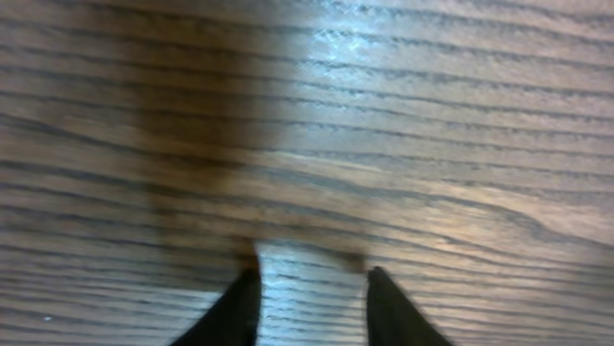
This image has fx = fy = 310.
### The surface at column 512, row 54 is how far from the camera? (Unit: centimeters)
9.0 cm

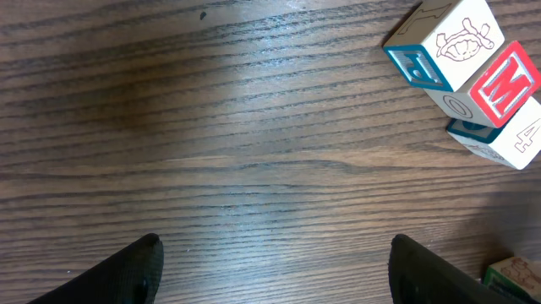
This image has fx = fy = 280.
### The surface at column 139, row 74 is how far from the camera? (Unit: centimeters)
12.1 cm

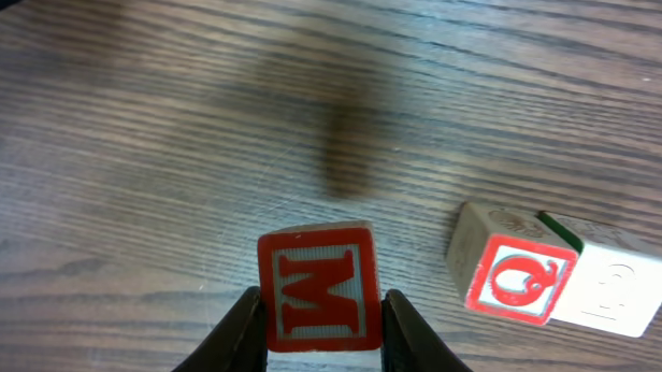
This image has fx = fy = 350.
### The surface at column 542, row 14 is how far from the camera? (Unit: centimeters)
11.9 cm

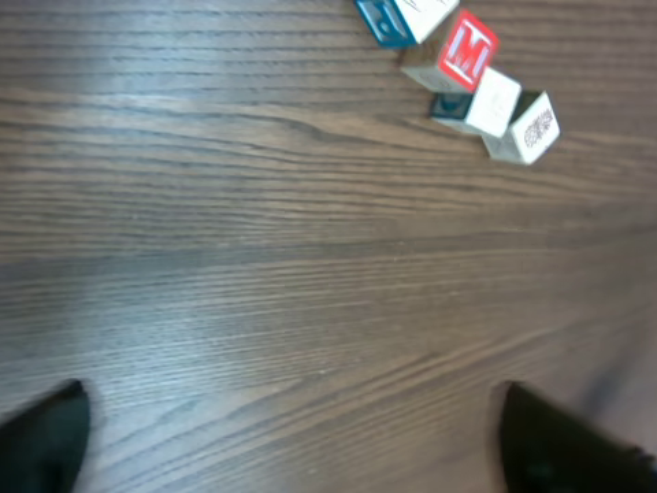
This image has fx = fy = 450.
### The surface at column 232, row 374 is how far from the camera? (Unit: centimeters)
25.7 cm

